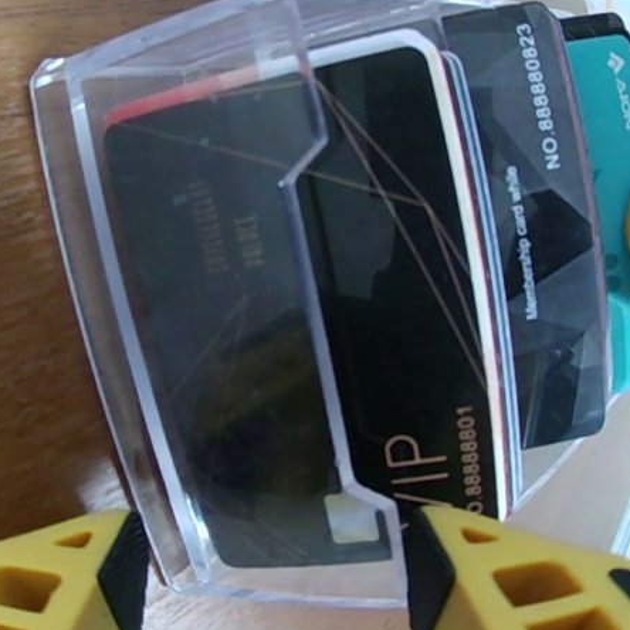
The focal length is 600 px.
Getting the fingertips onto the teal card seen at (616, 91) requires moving 69 mm right, 60 mm up and 52 mm forward.
